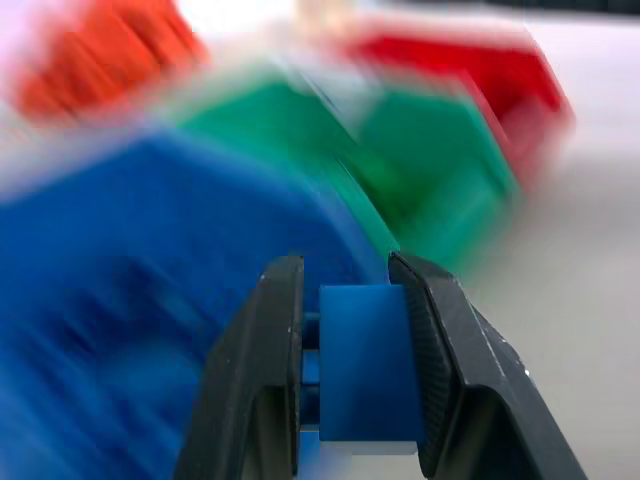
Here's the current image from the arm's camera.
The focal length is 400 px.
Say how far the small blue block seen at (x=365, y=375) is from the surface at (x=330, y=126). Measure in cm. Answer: 23.7
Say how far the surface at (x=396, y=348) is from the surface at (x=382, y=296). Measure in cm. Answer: 1.1
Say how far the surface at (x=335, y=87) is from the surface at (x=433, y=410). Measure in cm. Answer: 25.1
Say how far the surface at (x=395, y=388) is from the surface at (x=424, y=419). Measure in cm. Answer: 0.7
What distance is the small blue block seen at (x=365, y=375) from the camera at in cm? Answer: 7.2
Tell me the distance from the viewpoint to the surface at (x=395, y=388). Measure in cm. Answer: 7.0
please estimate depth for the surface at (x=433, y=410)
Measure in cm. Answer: 6.3
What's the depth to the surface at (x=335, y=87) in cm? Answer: 27.4
